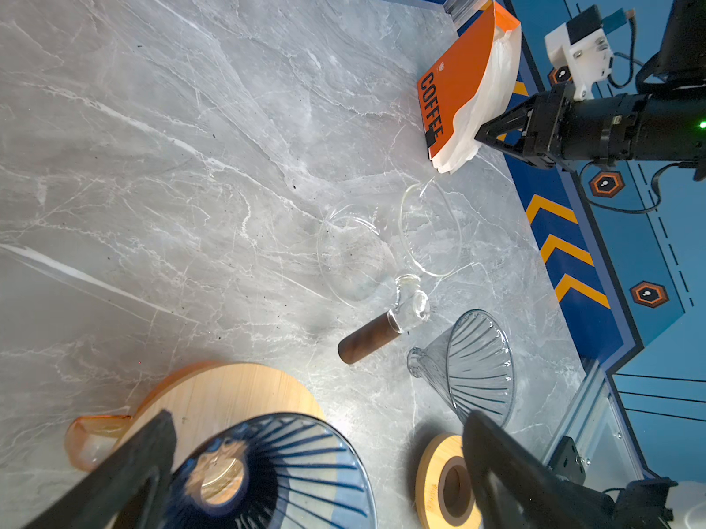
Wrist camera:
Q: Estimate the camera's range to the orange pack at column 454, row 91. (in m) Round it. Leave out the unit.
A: 0.42
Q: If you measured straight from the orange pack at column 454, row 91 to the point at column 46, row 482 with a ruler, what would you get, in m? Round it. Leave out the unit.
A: 0.54
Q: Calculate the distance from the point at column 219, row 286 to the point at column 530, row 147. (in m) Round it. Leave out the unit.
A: 0.35
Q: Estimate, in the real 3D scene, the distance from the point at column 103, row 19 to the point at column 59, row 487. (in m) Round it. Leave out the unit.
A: 0.33
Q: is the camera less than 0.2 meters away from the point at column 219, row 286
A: no
